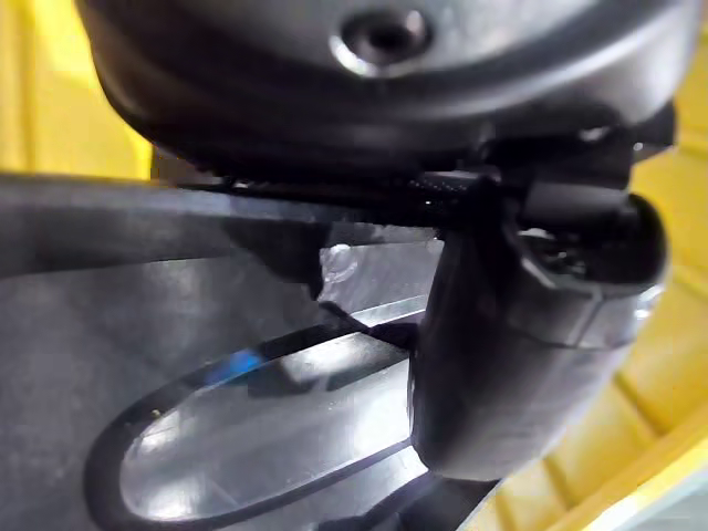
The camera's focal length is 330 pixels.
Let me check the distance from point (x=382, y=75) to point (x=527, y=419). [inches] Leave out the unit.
2.6
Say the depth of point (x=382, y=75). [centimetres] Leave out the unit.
4.8
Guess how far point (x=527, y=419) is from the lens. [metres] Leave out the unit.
0.067
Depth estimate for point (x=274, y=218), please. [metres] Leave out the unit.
0.064
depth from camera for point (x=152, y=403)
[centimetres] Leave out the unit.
7.2
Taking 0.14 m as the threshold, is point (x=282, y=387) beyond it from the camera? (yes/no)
no
